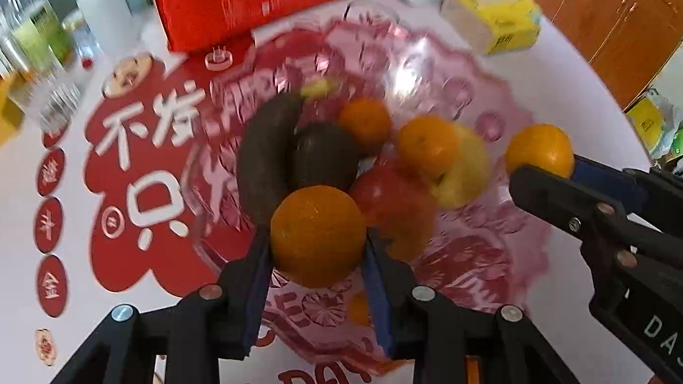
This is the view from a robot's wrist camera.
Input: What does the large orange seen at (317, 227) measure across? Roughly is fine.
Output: 34 millimeters
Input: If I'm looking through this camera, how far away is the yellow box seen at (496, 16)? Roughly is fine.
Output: 302 millimeters
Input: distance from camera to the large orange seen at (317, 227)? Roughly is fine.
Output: 101 millimeters
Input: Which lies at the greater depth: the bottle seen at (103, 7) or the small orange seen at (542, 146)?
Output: the bottle
